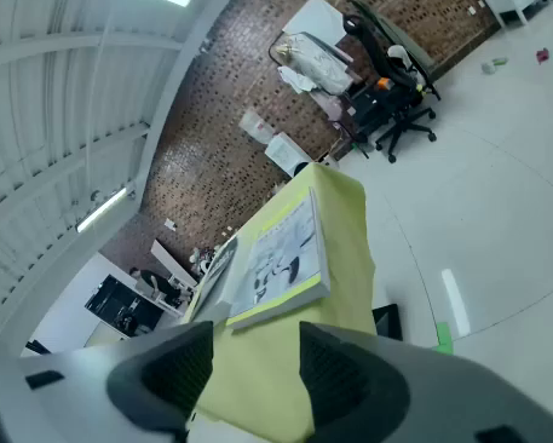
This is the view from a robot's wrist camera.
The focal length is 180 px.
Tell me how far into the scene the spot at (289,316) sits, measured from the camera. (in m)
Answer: 0.21 metres
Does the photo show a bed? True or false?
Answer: false
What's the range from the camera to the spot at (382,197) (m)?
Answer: 1.31 metres
